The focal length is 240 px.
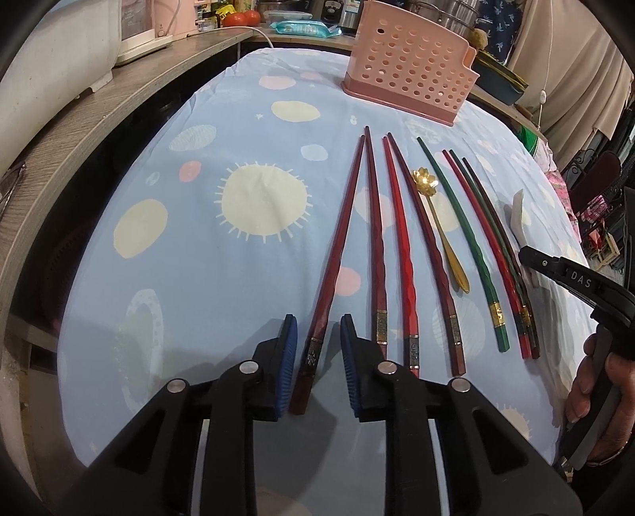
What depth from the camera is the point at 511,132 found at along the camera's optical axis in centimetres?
43.7

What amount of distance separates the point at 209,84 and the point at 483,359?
425 millimetres

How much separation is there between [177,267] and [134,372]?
0.07 metres

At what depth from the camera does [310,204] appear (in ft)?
0.54

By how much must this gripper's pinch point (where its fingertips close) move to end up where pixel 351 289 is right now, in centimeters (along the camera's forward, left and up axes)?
(0.9, -1.9, 1.6)

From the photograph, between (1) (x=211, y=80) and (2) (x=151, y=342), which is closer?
(2) (x=151, y=342)

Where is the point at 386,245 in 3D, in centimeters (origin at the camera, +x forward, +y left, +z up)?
(16.1, -4.6, 0.8)

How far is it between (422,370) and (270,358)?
3.57 inches

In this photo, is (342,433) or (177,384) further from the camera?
(342,433)

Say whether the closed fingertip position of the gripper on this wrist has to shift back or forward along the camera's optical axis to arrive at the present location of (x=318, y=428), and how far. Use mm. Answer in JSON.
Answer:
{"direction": "back", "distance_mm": 32}

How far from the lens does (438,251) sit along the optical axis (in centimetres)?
16.2

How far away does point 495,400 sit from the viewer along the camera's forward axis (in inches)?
4.47

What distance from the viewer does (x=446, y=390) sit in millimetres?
64

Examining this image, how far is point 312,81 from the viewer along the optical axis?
0.28 meters

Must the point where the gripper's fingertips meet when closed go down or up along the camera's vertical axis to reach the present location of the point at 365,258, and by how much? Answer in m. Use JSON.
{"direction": "up", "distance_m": 0.034}

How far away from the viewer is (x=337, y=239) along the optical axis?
15.5 cm

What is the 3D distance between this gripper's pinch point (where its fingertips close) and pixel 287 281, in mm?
28

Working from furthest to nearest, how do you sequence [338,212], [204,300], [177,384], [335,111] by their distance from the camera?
[335,111] > [338,212] > [204,300] > [177,384]

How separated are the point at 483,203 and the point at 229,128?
26.6 cm

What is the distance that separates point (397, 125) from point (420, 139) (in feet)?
0.11

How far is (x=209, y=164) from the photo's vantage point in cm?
17.0

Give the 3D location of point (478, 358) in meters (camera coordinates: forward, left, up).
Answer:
(0.129, -0.108, -0.068)

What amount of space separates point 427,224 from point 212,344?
0.547ft

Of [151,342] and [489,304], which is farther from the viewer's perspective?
[489,304]

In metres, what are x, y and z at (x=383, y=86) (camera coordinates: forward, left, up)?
(0.260, -0.088, 0.228)

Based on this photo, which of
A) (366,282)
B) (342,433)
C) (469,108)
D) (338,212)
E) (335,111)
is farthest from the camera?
(469,108)

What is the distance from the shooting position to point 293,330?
10.8 cm
